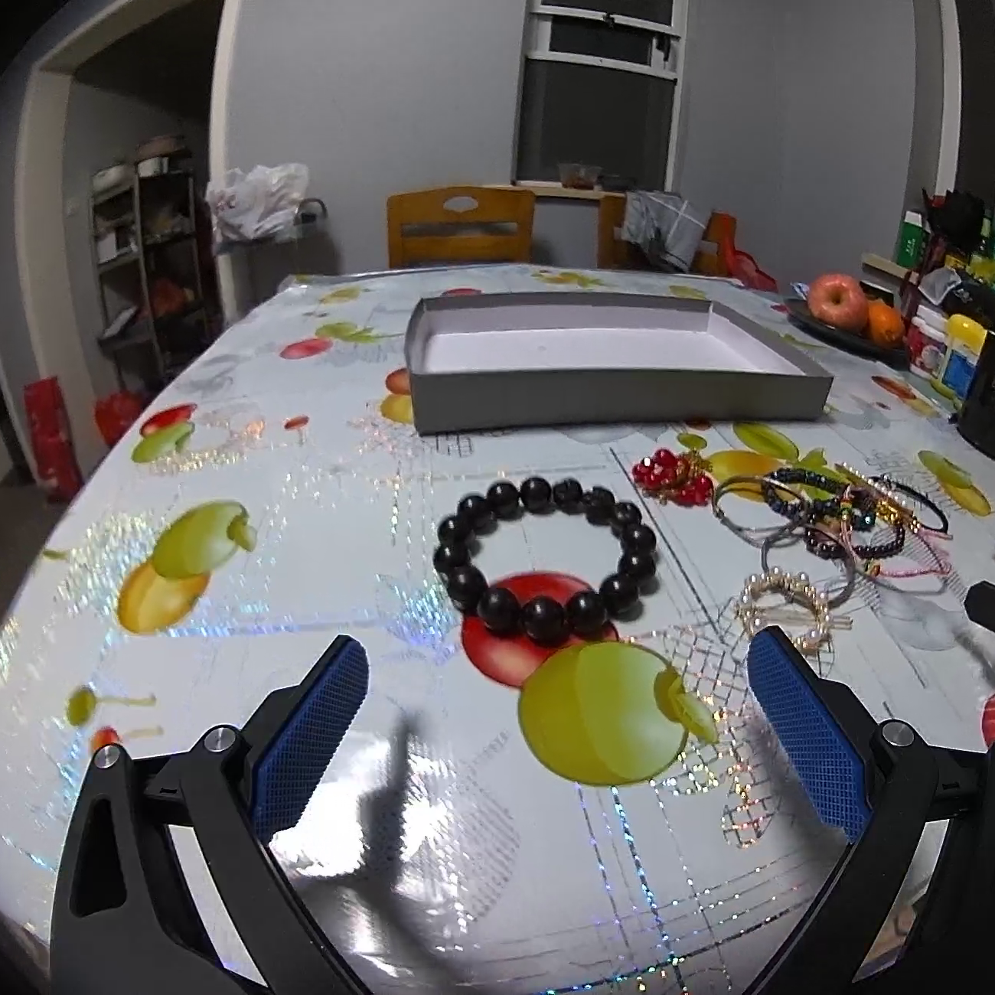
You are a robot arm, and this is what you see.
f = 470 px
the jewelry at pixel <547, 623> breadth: 0.082 metres
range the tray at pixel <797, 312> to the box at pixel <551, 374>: 0.491 metres
